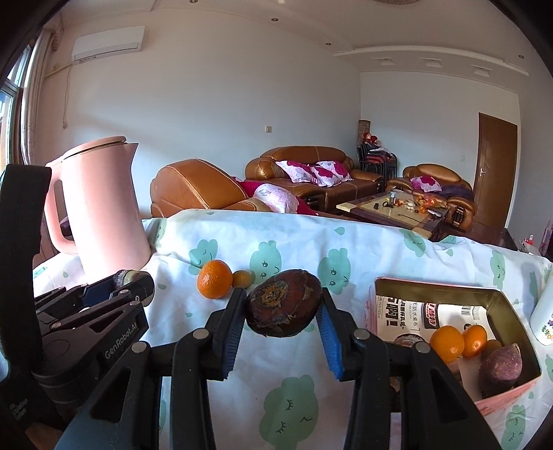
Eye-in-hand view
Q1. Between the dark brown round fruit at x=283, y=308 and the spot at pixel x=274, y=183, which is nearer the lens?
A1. dark brown round fruit at x=283, y=308

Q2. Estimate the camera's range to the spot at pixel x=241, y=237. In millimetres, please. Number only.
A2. 297

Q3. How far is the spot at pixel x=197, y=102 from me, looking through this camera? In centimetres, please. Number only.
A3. 187.8

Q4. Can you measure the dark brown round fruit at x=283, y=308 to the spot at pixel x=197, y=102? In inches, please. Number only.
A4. 99.3

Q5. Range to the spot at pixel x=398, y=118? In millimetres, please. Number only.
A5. 3286

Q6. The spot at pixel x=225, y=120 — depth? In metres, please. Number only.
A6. 2.192

